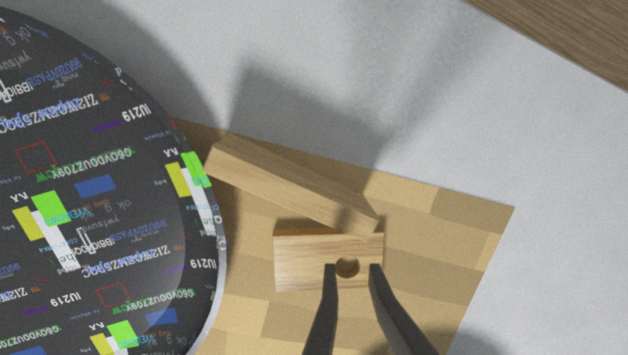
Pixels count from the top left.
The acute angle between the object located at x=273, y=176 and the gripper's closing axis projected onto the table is 26 degrees.
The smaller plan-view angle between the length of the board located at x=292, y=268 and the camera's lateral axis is 1 degree.
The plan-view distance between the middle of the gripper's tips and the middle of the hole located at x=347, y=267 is 2.7 cm.
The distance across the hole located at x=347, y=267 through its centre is 1.8 cm.
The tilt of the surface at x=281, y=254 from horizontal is 0 degrees.
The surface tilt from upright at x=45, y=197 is 90 degrees.
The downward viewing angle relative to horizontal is 74 degrees.
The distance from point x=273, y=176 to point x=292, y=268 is 8.2 cm.
